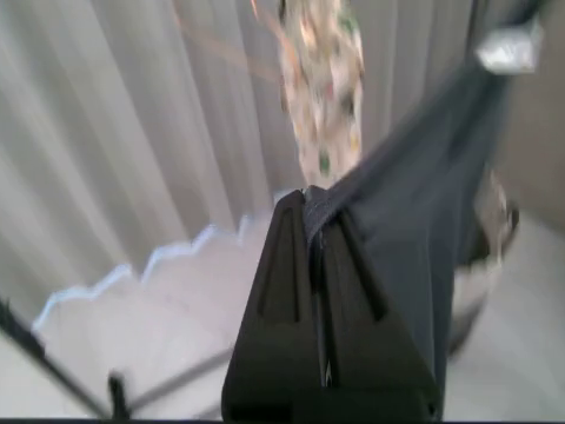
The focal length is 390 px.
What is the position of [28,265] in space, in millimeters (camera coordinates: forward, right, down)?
(1303, -885, 187)

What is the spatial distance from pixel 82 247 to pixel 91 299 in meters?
0.21

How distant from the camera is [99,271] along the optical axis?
56.09 inches

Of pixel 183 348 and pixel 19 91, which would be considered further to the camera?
pixel 183 348

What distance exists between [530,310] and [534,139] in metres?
0.61

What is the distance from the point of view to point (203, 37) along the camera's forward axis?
114.1cm

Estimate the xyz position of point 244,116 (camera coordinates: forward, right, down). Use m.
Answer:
(1.331, -0.133, -0.334)

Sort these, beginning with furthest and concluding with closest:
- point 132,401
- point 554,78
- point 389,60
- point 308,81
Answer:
point 389,60
point 554,78
point 132,401
point 308,81

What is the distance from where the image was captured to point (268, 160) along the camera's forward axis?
1.49 meters

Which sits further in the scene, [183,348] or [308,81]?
[183,348]

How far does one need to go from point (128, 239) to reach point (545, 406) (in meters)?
1.37

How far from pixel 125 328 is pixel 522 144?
5.190 feet

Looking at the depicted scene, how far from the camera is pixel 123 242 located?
4.559 feet

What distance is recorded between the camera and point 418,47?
1.56 metres

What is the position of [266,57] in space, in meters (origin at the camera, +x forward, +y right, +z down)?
(1.258, -0.052, -0.510)

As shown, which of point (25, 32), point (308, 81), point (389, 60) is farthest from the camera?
point (389, 60)

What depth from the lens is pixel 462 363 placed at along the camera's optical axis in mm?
1093

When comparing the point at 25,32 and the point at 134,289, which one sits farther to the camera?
the point at 134,289

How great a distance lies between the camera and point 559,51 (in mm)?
1234

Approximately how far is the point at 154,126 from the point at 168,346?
720 millimetres

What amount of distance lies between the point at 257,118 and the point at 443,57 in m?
0.90

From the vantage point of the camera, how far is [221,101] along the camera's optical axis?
4.203 feet

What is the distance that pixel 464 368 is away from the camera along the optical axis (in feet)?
3.54
